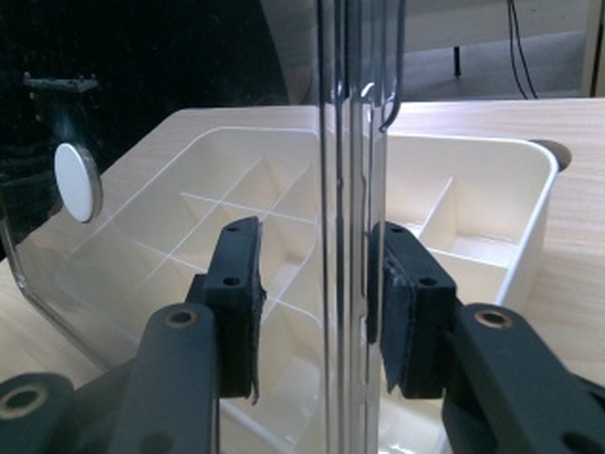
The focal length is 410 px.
How far from the camera would you say the surface at (594, 316) is?
a) 151 mm b) 230 mm c) 99 mm
Answer: b) 230 mm
So how far away from us is the surface at (104, 169) in this picture?
a) 113 mm b) 197 mm c) 344 mm d) 601 mm
Answer: b) 197 mm
Measure the straight-line distance from the surface at (104, 169) to the surface at (522, 167).
a) 224 mm b) 333 mm
Answer: a) 224 mm
Check if the surface at (78, 97) is closer to camera than the surface at (522, 167).
a) No b) Yes
Answer: b) Yes
Who's farther from the camera here, the surface at (488, 201) or the surface at (326, 80)?
a) the surface at (326, 80) b) the surface at (488, 201)
Answer: b) the surface at (488, 201)
Can you estimate how far the surface at (78, 97) is from the surface at (326, 80)?
a) 173 mm b) 301 mm
Answer: a) 173 mm
What's the camera depth reading for the surface at (358, 390)?
a) 86 mm b) 174 mm
Answer: a) 86 mm
